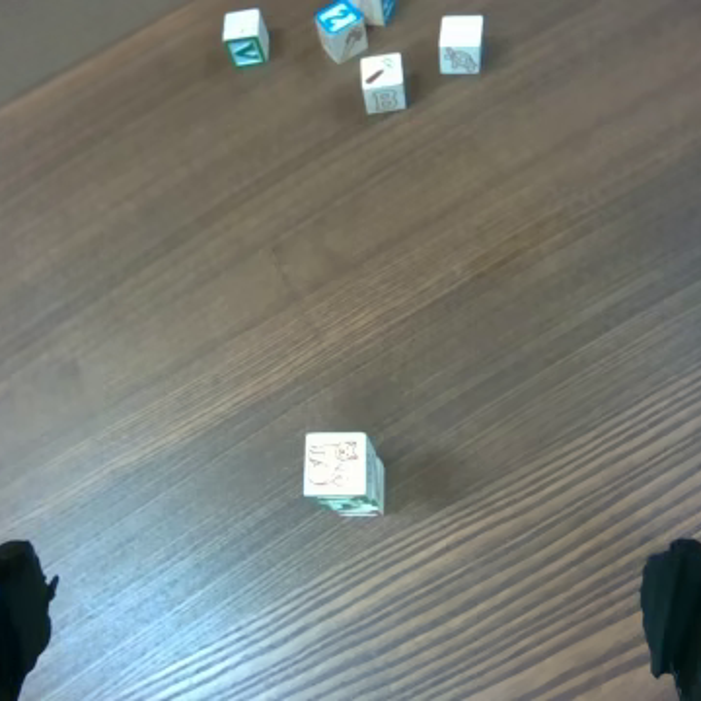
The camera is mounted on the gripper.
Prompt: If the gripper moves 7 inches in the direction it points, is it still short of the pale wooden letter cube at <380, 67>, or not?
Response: Yes

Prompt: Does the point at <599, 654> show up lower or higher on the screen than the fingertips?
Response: Lower

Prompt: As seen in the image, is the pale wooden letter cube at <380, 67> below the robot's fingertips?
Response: No

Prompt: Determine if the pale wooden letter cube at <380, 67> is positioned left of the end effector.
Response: No

